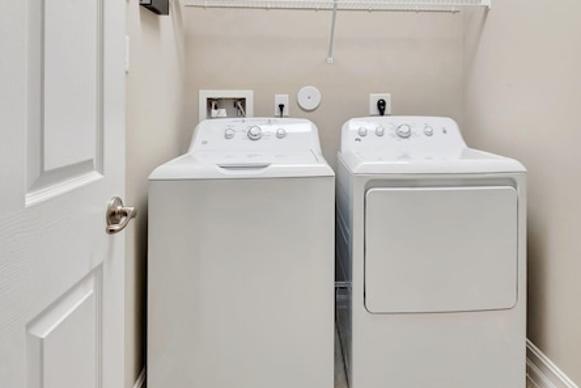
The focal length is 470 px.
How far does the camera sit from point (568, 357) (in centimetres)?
156

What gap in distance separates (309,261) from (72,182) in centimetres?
93

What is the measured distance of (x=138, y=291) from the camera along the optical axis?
5.36ft

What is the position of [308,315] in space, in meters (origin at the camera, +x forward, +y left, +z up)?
(1.58, -0.06, -0.40)

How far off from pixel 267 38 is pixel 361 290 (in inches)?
54.6

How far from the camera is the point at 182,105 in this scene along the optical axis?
229 centimetres

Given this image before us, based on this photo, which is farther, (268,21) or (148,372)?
(268,21)

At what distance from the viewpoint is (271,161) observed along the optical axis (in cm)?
175

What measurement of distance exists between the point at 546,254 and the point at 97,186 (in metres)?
1.54

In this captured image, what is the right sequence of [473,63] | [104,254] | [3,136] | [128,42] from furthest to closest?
[473,63], [128,42], [104,254], [3,136]

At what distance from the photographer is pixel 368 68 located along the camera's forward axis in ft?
7.81

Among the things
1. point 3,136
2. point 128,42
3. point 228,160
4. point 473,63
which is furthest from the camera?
point 473,63

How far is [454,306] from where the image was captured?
158cm

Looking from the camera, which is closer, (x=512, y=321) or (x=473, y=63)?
(x=512, y=321)

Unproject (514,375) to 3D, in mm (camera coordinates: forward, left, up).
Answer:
(1629, -789, -635)

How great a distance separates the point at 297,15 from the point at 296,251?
135 cm

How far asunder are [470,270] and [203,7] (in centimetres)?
175

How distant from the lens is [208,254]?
5.08ft

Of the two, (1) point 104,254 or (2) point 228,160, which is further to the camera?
(2) point 228,160

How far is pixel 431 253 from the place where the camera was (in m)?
1.57

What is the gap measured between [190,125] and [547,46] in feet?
5.31

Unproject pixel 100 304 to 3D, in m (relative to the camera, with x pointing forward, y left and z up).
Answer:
(0.91, 0.35, -0.20)

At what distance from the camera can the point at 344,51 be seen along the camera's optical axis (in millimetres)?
2370
